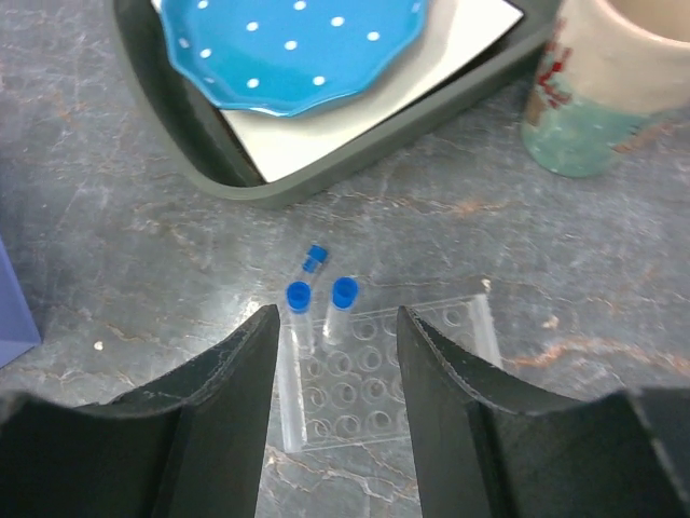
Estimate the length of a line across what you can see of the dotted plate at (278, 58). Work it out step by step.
True span ≈ 15.9 cm
Opposite edges: (169, 58), (394, 58)
Apparent span = 394 − 169 = 225 px
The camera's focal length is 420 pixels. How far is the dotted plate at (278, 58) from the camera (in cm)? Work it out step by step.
Depth = focal length × true span ÷ apparent span = 420 × 15.9 ÷ 225 = 29.7 cm
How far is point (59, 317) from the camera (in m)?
0.33
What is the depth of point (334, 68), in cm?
29.0
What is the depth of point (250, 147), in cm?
29.8
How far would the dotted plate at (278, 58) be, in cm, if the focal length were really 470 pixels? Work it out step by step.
Depth = focal length × true span ÷ apparent span = 470 × 15.9 ÷ 225 = 33.2 cm
